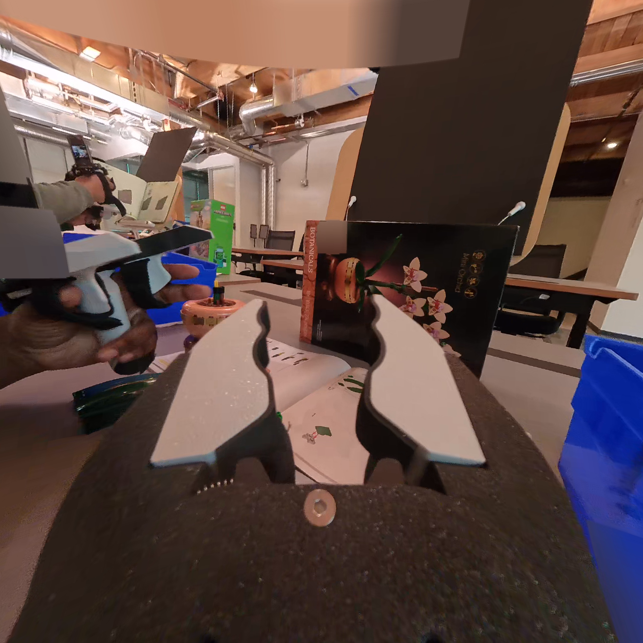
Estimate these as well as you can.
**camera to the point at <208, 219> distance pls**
Depth: 0.985 metres.

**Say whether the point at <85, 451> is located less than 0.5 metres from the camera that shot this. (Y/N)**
Y

